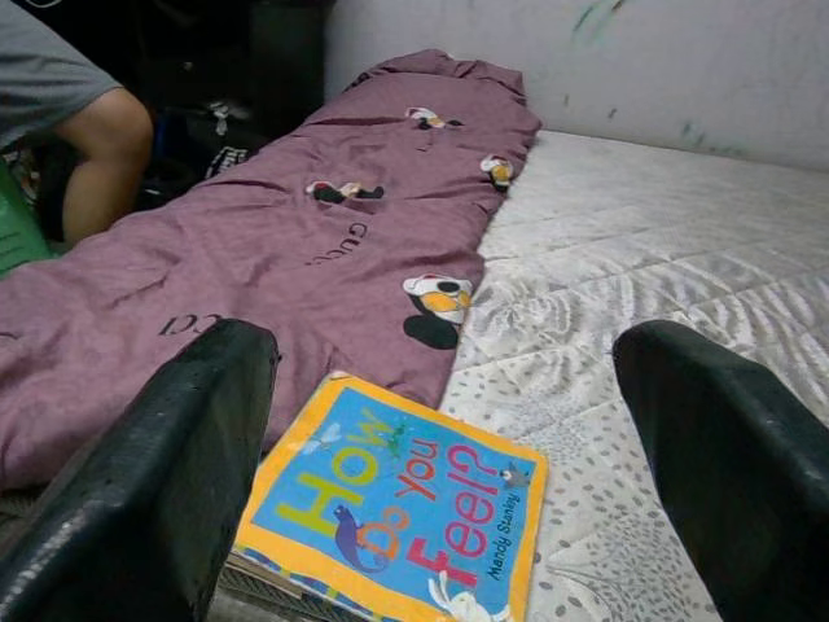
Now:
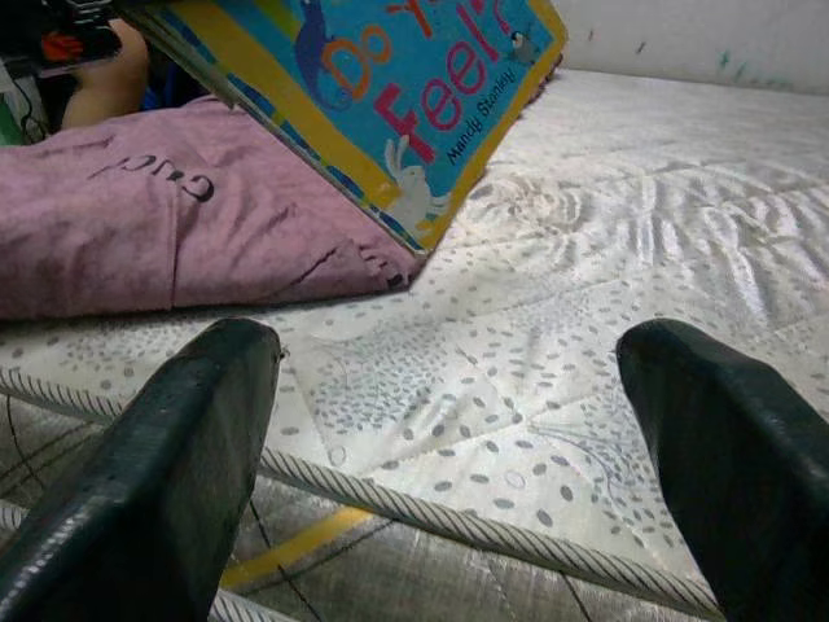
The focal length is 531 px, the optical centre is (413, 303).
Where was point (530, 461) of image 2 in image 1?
[552, 603]
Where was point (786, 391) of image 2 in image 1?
on the gripper
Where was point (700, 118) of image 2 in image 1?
[667, 197]
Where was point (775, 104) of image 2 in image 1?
[731, 177]
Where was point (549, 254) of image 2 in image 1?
[548, 373]
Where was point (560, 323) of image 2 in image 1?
[563, 453]
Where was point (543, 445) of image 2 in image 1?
[560, 586]
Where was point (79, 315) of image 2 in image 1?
hidden
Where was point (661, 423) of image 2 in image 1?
on the gripper
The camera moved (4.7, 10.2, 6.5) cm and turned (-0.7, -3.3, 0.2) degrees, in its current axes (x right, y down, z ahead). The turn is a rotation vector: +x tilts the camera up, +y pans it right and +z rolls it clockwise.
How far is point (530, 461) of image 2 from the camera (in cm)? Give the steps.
Same point in image 1: (552, 603)
Lens distortion: small
Corrected for the turn = (552, 603) rotated by (0.7, 3.3, -0.2) degrees = (585, 599)
Disparity in y = 599 - 461 = 138 px
Pixels from centre = 599 - 303 = 296 px
Depth = (focal length × move down - pixels from centre × move ahead) / disparity = (531 × 10.2 - 296 × 6.5) / 138 = (5416.2 - 1924) / 138 = 3492.2 / 138 = 25.3 cm
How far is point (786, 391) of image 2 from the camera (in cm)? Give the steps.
Same point in image 1: it moves with the camera, so can't triangulate
Depth by eye ≈ 6.7 cm
